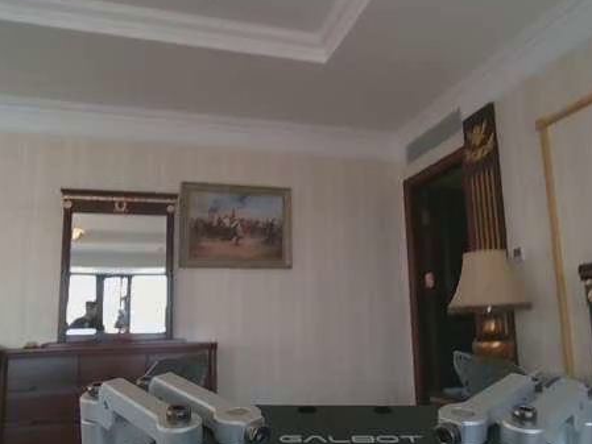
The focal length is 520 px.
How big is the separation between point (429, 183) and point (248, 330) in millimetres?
1730

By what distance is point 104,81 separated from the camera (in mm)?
3213

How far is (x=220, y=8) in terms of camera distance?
2771mm

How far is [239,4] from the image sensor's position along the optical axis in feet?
8.987

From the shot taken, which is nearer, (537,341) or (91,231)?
(537,341)

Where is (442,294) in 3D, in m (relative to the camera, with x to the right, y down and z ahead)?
(1.110, 0.552, 3.869)

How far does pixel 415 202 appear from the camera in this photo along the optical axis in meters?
4.011

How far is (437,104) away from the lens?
3.660 metres

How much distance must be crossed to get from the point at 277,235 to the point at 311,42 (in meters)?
1.377

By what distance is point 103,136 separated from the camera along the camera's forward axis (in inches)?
140.44

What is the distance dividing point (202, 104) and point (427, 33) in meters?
1.564

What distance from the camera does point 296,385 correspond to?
3.596m

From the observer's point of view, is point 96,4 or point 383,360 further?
point 383,360

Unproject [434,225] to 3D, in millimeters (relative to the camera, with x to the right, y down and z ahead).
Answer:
(1076, 33, 3989)

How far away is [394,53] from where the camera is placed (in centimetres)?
302.7

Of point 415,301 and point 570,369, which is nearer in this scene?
point 570,369

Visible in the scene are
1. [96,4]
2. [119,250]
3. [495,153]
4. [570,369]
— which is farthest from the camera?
[119,250]

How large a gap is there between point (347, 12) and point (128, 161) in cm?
178.8

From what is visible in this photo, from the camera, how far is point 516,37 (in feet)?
9.465

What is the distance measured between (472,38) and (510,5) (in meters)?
0.306

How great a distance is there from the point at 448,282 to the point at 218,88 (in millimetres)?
2180

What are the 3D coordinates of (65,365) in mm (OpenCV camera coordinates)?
(-1245, 779, 2776)

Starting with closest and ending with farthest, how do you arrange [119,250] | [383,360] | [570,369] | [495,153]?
1. [570,369]
2. [495,153]
3. [119,250]
4. [383,360]
